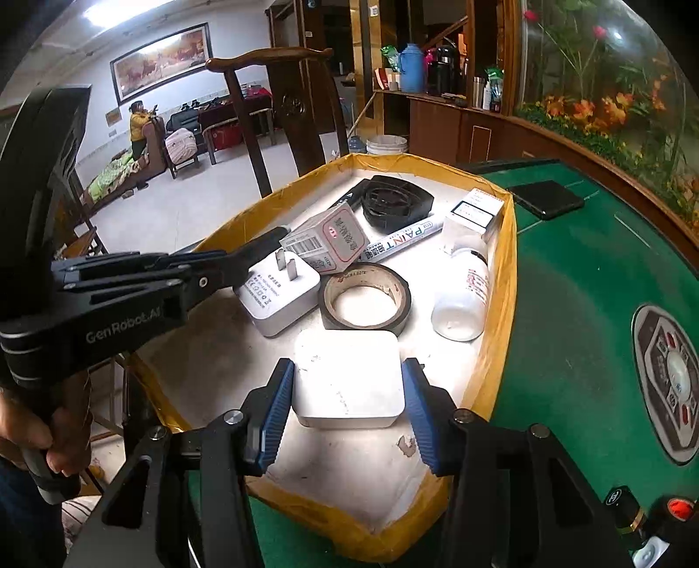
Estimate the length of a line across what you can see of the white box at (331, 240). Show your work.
Real span ≈ 4.3 cm
Endpoints: (305, 260), (357, 221)
Apparent span = √((357 − 305)² + (260 − 221)²) = 65 px
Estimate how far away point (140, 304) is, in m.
0.075
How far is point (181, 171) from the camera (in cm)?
282.7
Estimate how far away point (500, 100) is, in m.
0.963
